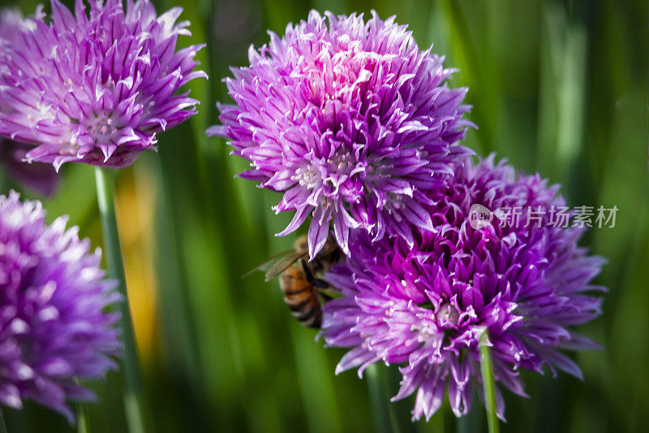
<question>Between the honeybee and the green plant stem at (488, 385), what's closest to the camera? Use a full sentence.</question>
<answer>Of the honeybee and the green plant stem at (488, 385), the shallower in depth is the green plant stem.</answer>
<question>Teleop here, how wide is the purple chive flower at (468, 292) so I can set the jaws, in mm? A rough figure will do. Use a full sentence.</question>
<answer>The true width of the purple chive flower at (468, 292) is 32 mm.</answer>
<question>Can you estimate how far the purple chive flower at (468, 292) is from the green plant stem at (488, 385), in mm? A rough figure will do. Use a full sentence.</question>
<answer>The green plant stem at (488, 385) and the purple chive flower at (468, 292) sit about 11 mm from each other.</answer>
